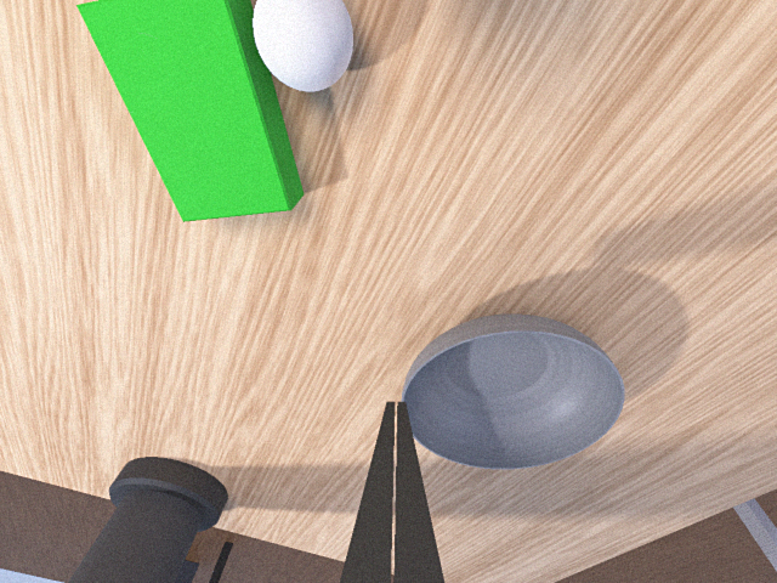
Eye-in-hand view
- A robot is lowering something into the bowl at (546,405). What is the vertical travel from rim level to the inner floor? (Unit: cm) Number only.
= 3.0
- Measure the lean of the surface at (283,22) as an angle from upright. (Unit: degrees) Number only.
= 78
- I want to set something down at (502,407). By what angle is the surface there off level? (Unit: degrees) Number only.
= 30
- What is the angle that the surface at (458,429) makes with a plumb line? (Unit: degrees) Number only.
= 38
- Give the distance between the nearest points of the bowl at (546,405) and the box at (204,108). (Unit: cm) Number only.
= 8.2
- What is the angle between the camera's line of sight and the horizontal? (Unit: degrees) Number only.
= 55
